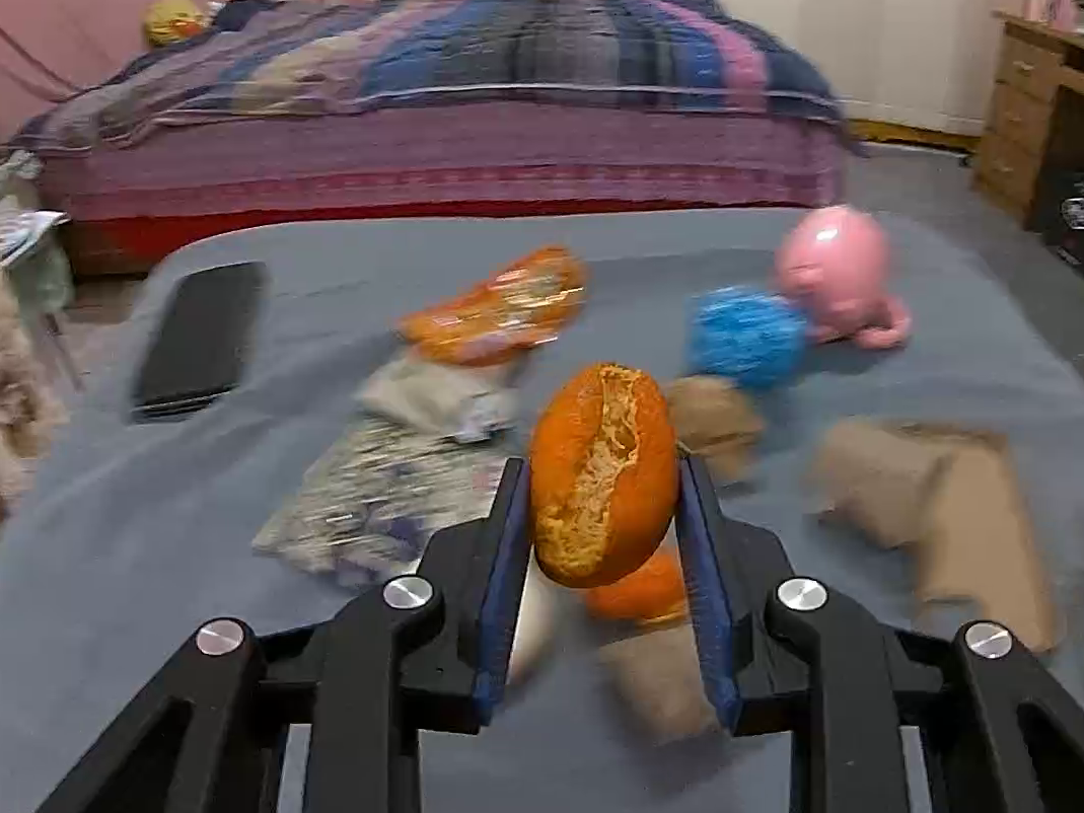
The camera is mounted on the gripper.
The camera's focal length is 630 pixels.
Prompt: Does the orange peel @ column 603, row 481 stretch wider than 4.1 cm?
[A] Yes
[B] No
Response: B

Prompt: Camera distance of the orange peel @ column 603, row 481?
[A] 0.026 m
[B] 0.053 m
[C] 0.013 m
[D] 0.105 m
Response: D

